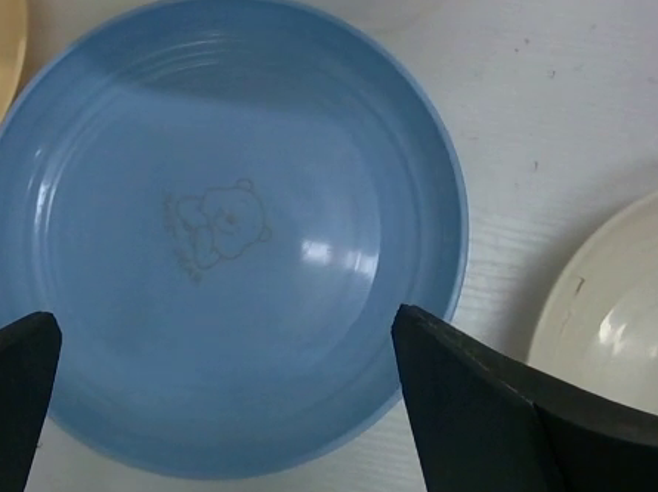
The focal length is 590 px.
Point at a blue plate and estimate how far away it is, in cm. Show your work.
Location: (221, 186)
Endpoints: (86, 37), (359, 430)
Span in the image = √((359 - 86)² + (430 - 37)²) = 479 px
Physical span ≈ 19.9 cm
Depth = focal length · physical span / span in the image = 590 · 19.9 / 479 = 24.5 cm
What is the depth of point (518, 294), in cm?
24.3
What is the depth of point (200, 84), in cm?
26.8
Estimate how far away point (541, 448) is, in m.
0.075
